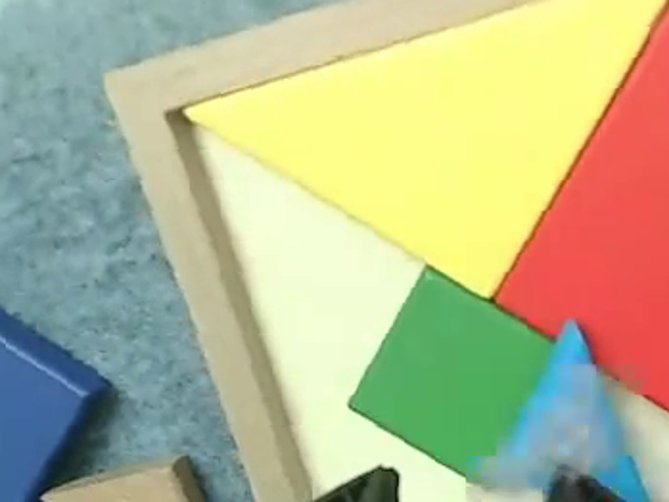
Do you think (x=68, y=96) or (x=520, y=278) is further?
(x=68, y=96)

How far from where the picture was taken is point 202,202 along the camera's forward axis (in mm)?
183

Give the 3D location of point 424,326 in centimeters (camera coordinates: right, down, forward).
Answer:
(1.8, 1.5, 17.1)

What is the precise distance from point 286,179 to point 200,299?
3.1 centimetres

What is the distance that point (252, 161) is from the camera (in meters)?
0.183

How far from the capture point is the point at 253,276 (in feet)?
0.616

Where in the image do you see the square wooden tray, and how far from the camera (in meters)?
(213,250), 0.183 meters

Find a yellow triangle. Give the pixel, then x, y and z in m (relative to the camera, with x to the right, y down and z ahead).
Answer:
(455, 121), at (0.022, -0.024, 0.161)

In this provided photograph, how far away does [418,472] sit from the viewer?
186 mm

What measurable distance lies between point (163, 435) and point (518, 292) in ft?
0.302

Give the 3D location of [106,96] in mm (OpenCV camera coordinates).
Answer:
(-46, -31, 191)

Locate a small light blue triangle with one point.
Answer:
(574, 426)

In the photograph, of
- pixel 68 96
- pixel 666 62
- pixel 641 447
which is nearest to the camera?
pixel 666 62

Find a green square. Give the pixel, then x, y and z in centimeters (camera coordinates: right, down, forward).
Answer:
[451, 372], at (2.3, 2.4, 17.1)

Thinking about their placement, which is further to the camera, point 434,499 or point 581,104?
point 434,499

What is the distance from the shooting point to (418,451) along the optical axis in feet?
0.579

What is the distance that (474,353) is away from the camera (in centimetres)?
16.8

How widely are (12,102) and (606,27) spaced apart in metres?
0.124

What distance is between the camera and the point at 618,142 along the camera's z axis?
15.3 cm

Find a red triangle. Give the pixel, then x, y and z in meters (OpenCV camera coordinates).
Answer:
(656, 228), at (0.059, -0.004, 0.154)

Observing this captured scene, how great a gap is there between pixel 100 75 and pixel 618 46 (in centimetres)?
10.5

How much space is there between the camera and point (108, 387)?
8.04 inches
